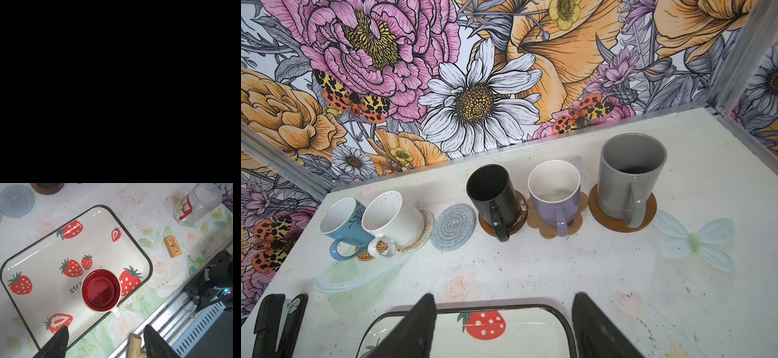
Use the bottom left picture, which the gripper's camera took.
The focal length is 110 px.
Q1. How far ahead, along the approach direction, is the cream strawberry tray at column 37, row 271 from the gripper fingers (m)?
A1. 0.204

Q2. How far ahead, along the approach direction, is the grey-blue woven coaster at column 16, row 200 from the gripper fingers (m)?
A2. 0.329

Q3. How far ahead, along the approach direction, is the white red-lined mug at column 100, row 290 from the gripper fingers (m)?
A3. 0.175

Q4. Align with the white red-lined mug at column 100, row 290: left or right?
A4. left

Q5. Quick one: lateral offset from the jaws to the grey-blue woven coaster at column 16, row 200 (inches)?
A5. left by 10.9

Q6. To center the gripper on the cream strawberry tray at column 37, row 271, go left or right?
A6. left

